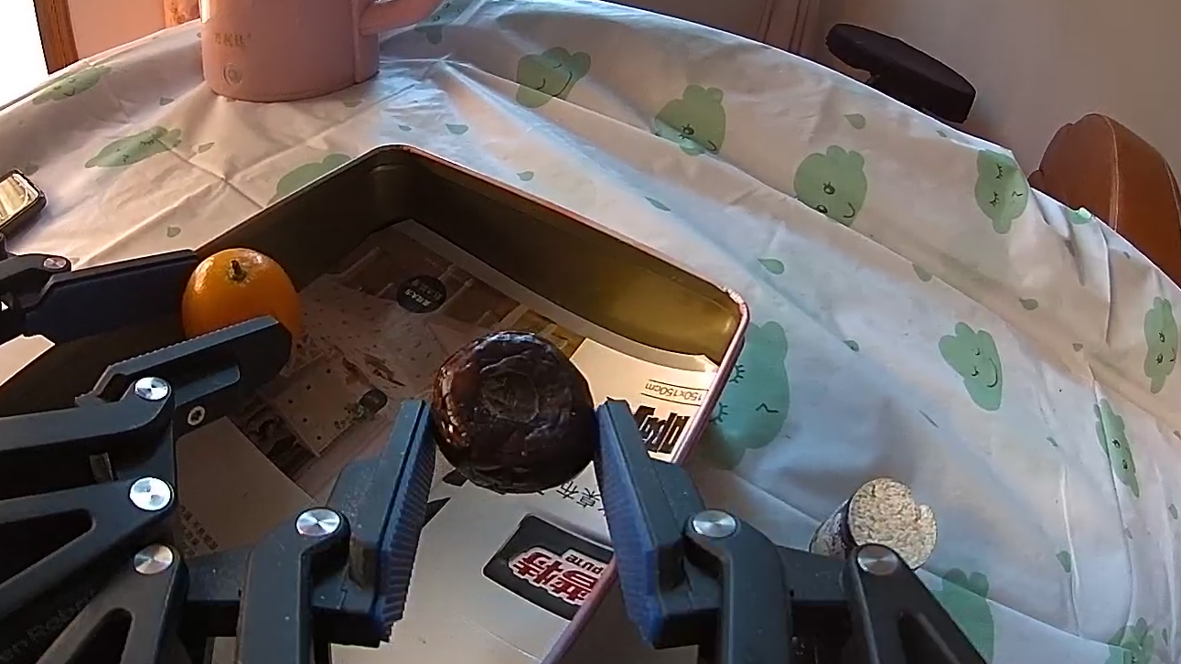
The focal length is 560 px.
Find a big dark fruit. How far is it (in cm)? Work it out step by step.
Location: (510, 405)
Edge pixels: (434, 418), (591, 406)
Apparent span = √((591 − 434)² + (418 − 406)²) = 157 px
Real span ≈ 3.3 cm
Distance from the camera = focal length × real span / apparent span = 560 × 3.3 / 157 = 11.8 cm
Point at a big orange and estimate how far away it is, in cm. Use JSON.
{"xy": [236, 285], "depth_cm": 13.3}
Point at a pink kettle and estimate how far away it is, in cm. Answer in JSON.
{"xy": [292, 13], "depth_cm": 31.8}
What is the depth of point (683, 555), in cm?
7.2
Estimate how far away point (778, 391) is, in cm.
18.6
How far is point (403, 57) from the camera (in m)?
0.396
